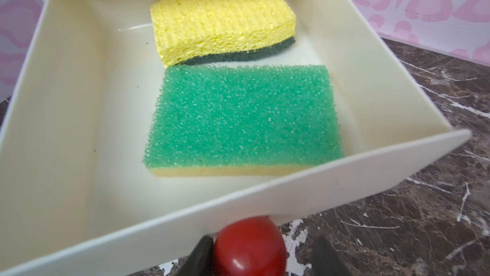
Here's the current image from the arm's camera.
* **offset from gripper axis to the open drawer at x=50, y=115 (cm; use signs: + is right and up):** [-11.5, 3.7]
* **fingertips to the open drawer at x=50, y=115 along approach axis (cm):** 4.4
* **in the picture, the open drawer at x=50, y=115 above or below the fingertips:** above
